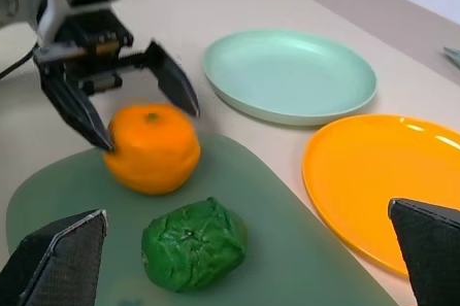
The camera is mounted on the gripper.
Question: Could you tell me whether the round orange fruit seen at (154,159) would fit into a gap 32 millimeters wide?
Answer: No.

